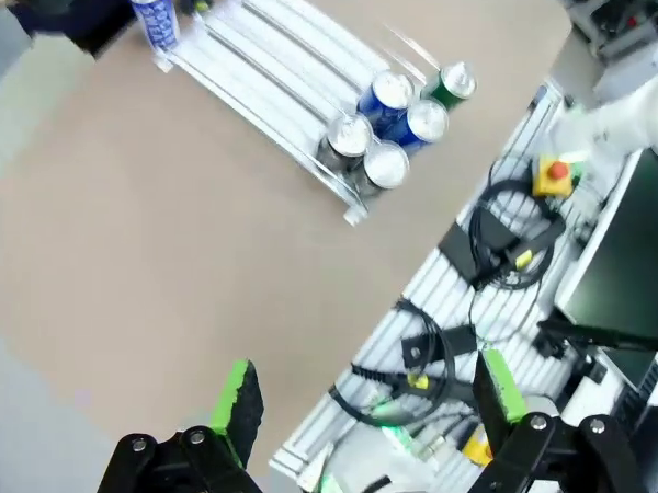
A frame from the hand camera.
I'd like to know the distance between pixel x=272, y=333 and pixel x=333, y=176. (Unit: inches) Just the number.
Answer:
9.0
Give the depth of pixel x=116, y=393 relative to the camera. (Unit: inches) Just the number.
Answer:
19.3
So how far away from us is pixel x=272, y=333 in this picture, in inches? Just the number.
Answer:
20.9
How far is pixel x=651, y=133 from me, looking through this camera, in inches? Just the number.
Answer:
20.7
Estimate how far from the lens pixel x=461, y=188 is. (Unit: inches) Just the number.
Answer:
23.1
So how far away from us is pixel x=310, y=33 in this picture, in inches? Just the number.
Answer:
21.7
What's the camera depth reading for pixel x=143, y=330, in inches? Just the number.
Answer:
19.7
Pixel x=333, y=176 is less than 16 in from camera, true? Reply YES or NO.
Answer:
NO
